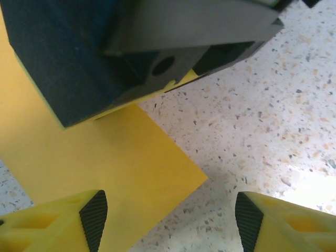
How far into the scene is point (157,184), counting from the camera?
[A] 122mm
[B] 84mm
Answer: A
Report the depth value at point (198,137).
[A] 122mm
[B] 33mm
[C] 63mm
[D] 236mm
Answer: A
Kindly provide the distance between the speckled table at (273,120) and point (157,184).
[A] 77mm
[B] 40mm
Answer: A
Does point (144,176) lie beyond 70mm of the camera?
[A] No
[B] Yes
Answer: B
